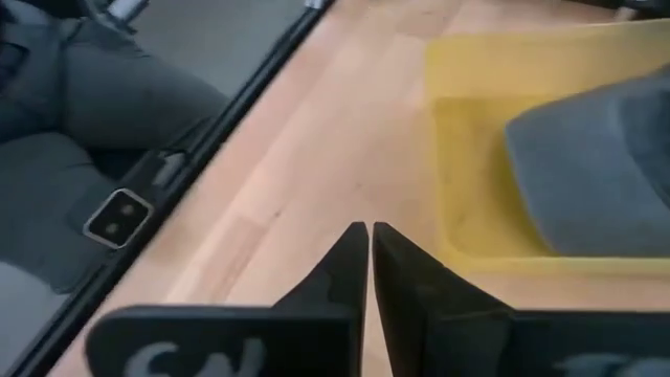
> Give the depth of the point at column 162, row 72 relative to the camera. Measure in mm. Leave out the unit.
591
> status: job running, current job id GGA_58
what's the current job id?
the current job id is GGA_58.
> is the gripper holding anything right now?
no, it looks empty
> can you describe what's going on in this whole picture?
a dark gripper is over a light wooden table, with a yellow bin on the right that has a soft-looking grey item in it. on the left, past the table's dark edge, someone in grey trousers seems to be sitting. the picture is a bit blurry.
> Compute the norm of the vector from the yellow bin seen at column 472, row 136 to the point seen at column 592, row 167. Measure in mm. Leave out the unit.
113
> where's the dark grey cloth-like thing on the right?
in the yellow bin
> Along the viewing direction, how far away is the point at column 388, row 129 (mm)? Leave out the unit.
331
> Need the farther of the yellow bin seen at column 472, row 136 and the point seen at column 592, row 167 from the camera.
yellow bin
